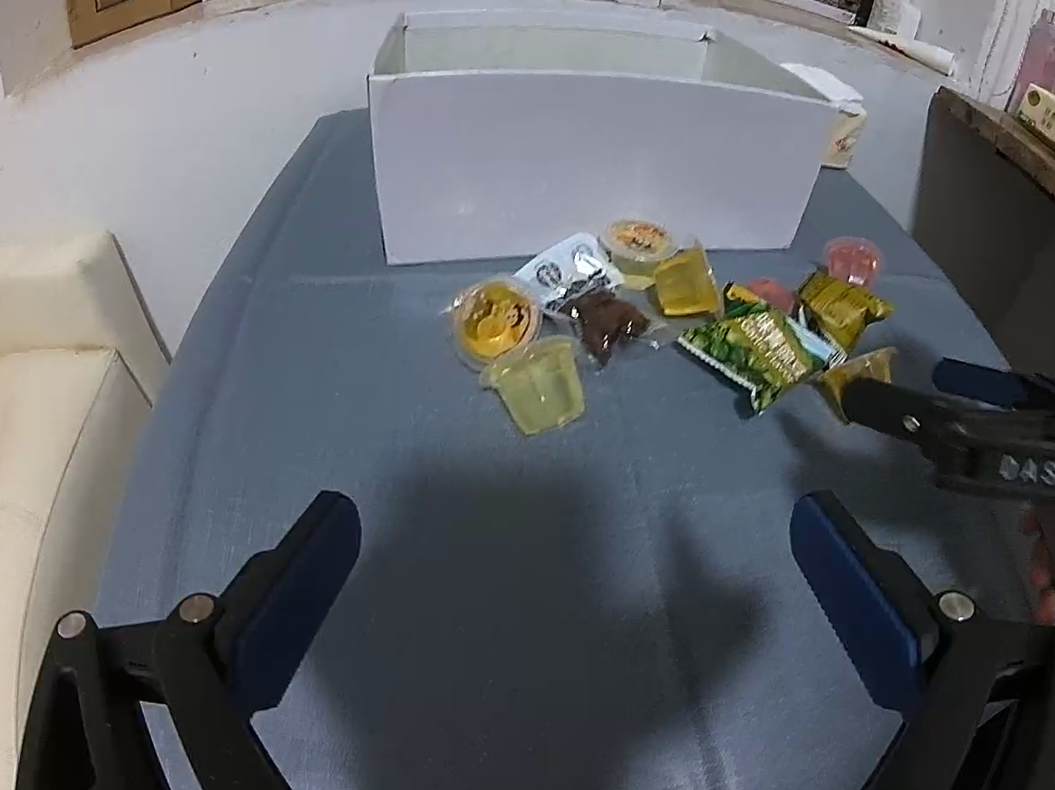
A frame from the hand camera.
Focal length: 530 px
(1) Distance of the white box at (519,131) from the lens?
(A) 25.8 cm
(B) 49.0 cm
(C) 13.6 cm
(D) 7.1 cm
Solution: (A) 25.8 cm
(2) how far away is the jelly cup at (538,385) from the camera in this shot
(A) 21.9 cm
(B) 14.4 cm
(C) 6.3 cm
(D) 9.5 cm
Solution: (A) 21.9 cm
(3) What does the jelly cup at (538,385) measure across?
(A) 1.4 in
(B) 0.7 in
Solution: (A) 1.4 in
